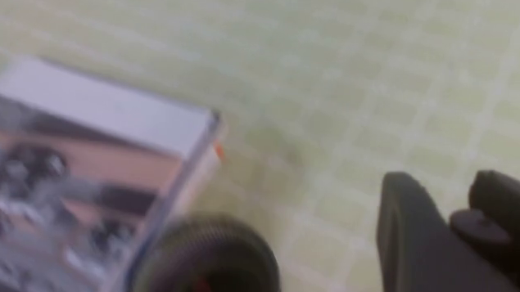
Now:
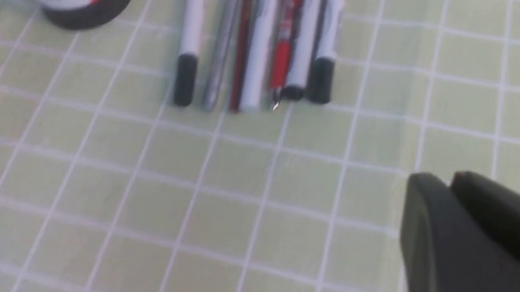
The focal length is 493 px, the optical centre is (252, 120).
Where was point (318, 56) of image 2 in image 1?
out of view
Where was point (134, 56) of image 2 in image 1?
out of view
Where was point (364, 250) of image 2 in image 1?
out of view
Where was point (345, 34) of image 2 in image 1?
out of view
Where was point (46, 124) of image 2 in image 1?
out of view
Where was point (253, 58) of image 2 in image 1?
out of view
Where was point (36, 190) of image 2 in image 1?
out of view
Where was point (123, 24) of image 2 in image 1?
out of view
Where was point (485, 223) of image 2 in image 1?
on the gripper
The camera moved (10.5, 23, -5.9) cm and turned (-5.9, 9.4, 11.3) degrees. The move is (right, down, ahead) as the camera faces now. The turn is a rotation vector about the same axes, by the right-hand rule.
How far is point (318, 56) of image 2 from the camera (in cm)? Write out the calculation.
Match in image 1: out of view, so can't triangulate
Estimated depth ≈ 36.8 cm
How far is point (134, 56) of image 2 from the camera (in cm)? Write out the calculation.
Match in image 1: out of view, so can't triangulate
Estimated depth ≈ 40.0 cm
